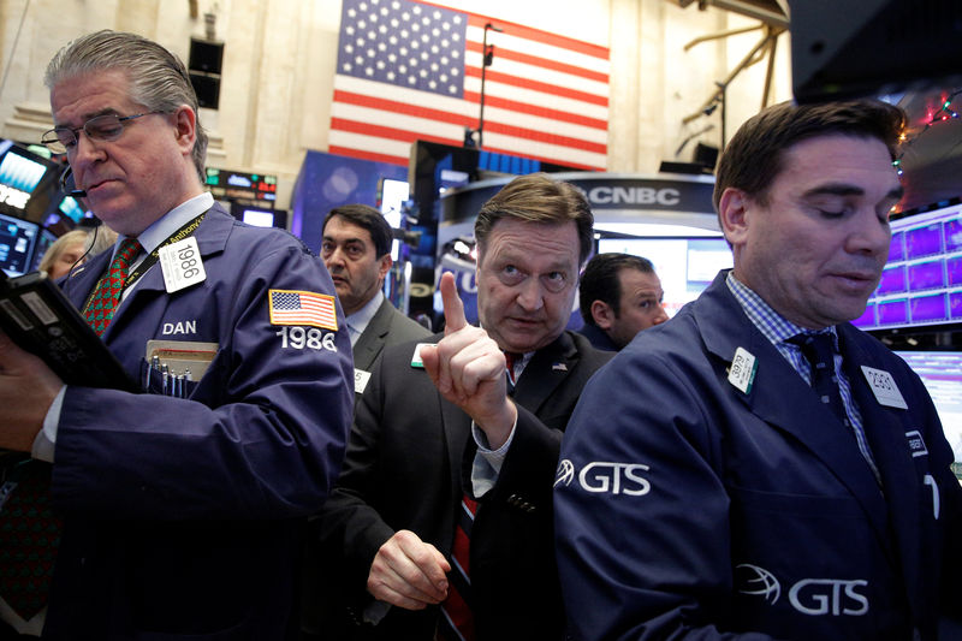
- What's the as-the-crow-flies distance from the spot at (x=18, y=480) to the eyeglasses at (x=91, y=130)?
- about 43.2 cm
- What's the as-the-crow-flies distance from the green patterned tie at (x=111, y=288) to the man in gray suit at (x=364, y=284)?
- about 107.5 cm
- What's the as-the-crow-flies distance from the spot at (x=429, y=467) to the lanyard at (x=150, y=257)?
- about 46.5 cm
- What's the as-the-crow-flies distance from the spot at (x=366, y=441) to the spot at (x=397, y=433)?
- about 6.7 cm
